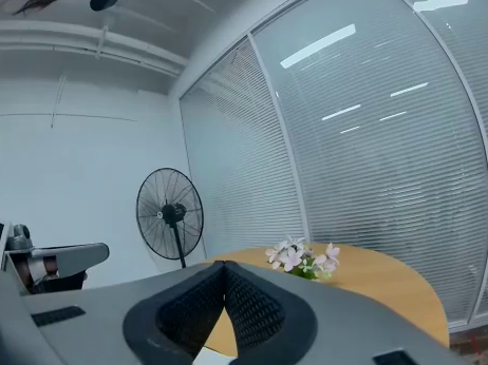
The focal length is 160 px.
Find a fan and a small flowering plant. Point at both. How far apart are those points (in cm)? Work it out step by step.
Fan: pixel (169, 199), depth ≈ 132.3 cm
Small flowering plant: pixel (298, 260), depth ≈ 38.2 cm
Offset in the image plane ≈ 67.6 cm
Depth offset = 132.3 − 38.2 = 94.1 cm
Straight-line distance = √(offset in the image plane² + depth offset²) = √(67.6² + 94.1²) = 115.9 cm
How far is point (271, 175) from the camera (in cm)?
103.5
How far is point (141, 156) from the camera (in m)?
1.548
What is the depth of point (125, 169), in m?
1.420
